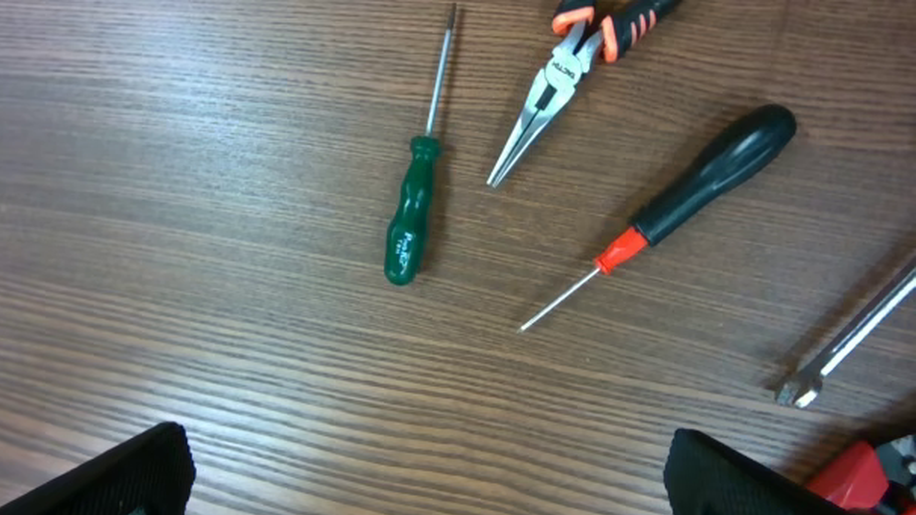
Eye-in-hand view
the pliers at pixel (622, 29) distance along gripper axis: 0.165 m
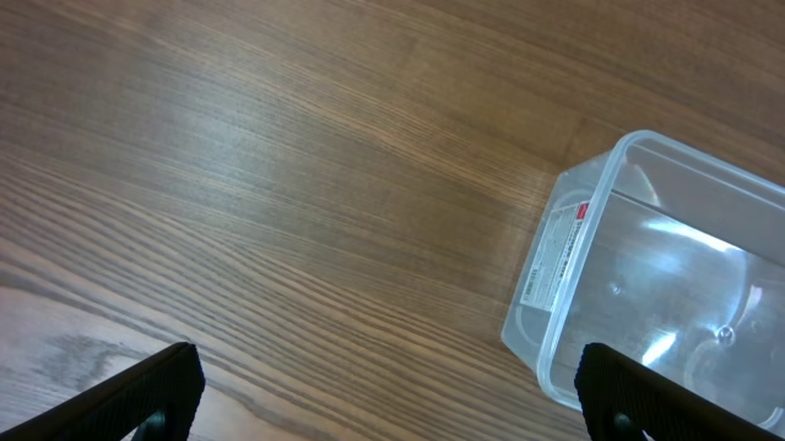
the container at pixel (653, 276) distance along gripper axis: 0.229 m
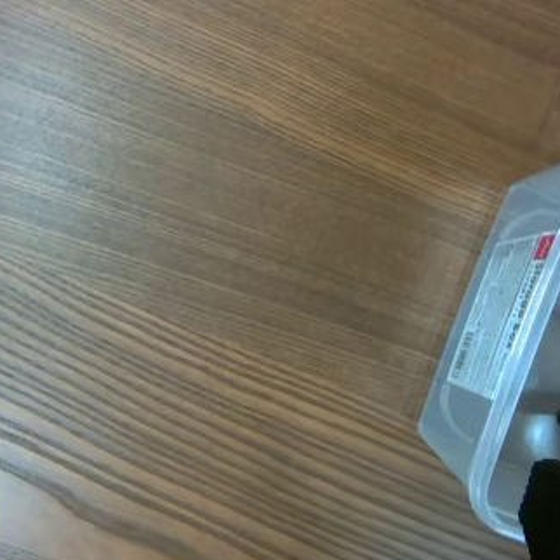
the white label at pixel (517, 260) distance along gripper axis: 0.176 m
